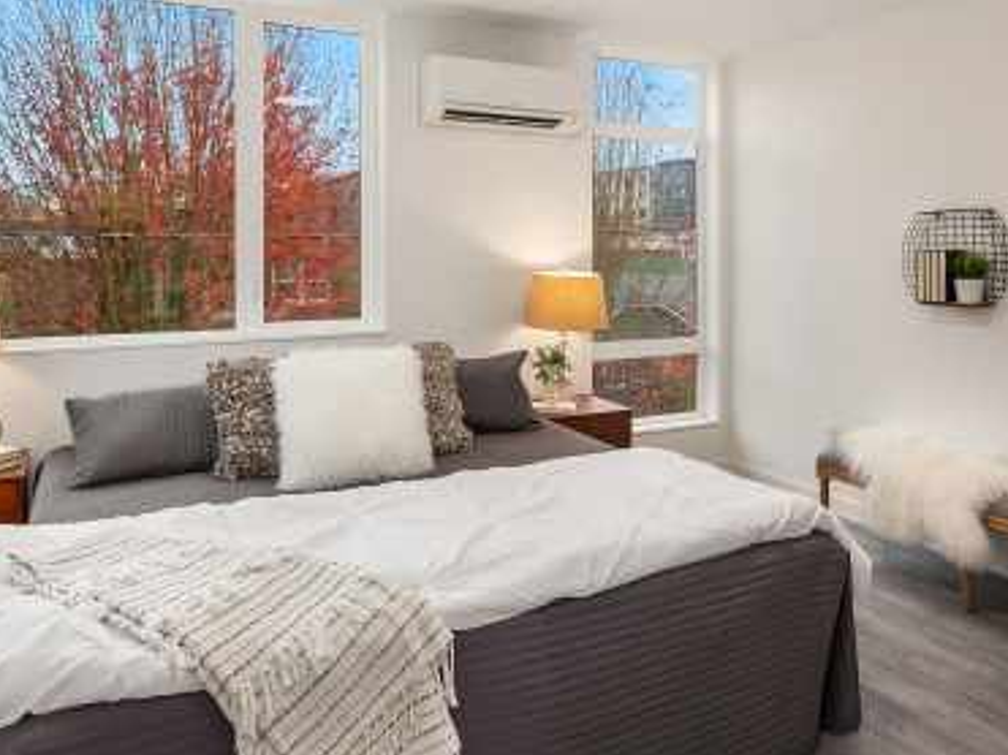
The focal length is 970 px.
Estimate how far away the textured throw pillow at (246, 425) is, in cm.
314.5
